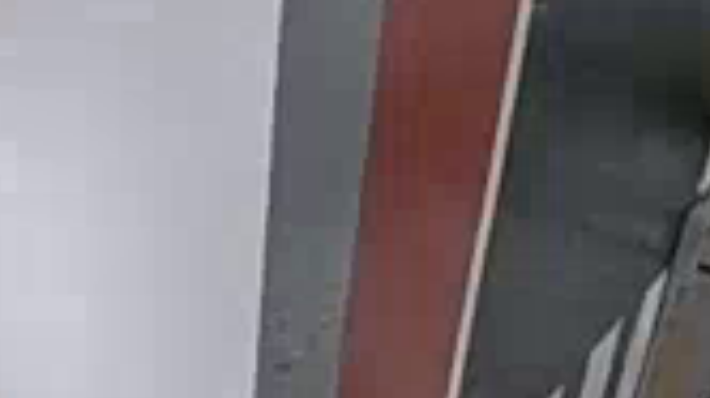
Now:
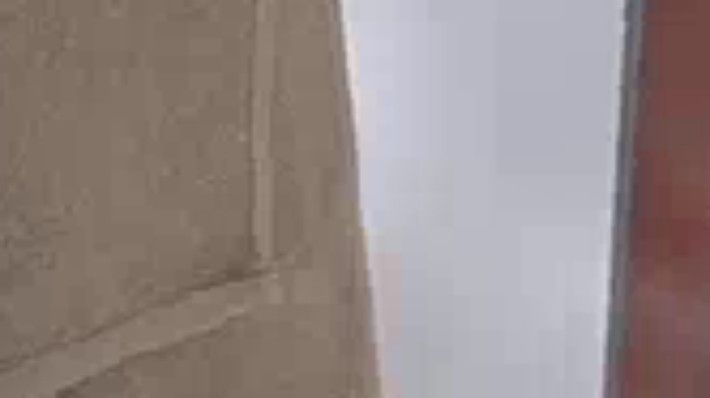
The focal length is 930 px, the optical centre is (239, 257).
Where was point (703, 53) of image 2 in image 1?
[399, 324]
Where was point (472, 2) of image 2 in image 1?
[108, 371]
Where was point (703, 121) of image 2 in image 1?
[397, 383]
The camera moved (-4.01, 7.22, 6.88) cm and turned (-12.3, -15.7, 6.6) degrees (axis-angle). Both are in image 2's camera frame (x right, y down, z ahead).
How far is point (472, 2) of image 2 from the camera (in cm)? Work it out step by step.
Same point in image 1: (108, 371)
Lens distortion: small
Corrected for the turn = (108, 371) rotated by (12.3, 15.7, -6.6) degrees = (367, 169)
Parallax in y = 169 - 2 = 167 px
Pixels from centre = 169 - 257 = -88 px
Depth = (focal length * move down - pixels from centre * move ahead) / parallax = (930 * 7.22 - (-88) * 6.88) / 167 = (6714.6 - (-605.44)) / 167 = 7320.04 / 167 = 43.8 cm
